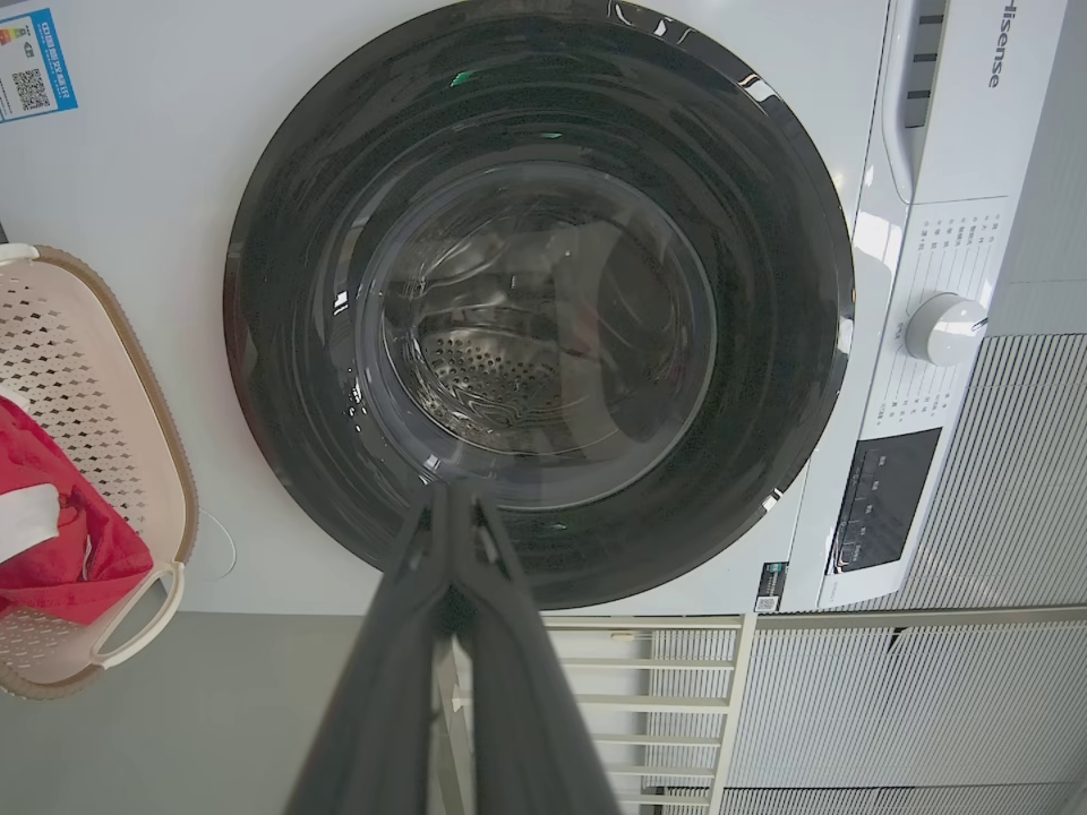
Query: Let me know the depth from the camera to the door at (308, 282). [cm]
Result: Roughly 40.7 cm from the viewpoint.
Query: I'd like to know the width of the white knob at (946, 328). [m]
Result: Looks like 0.051 m.
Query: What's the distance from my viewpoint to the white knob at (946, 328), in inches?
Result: Close to 15.0 in.
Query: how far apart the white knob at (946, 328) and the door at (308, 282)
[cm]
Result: About 46.1 cm.
